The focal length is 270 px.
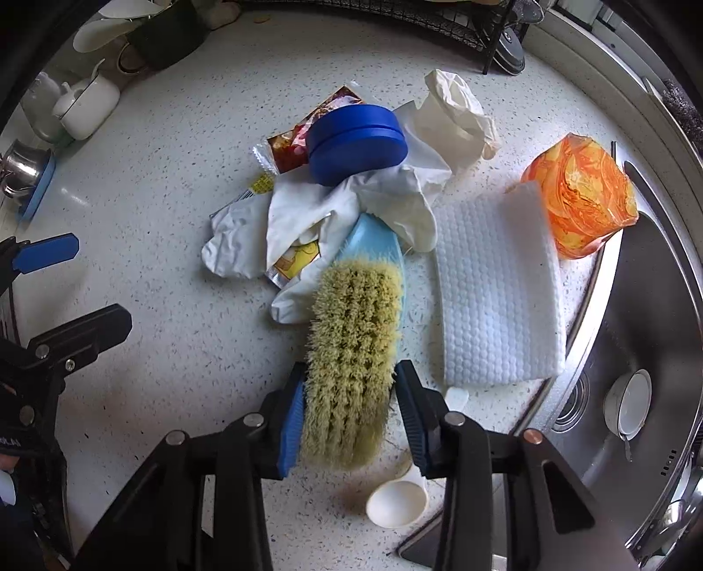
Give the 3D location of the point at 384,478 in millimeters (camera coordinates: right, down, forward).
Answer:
(14, 87, 106)

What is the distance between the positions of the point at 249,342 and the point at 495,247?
12.4 centimetres

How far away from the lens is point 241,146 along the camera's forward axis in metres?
0.131

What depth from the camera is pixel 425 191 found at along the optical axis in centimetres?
11.3

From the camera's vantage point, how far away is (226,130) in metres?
0.133

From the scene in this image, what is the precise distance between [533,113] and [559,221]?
0.126 metres

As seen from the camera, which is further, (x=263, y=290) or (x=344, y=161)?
(x=263, y=290)

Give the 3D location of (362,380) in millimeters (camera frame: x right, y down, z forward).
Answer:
(3, 29, 88)

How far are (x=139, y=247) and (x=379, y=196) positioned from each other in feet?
0.481

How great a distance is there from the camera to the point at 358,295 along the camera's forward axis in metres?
0.096

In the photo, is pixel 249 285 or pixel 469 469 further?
pixel 249 285

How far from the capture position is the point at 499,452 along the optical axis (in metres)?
0.060

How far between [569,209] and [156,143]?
0.875ft

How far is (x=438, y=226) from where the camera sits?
12.1 centimetres

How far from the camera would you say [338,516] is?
0.102 metres

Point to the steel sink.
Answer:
(650, 316)

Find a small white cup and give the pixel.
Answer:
(627,403)

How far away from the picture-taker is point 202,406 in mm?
111
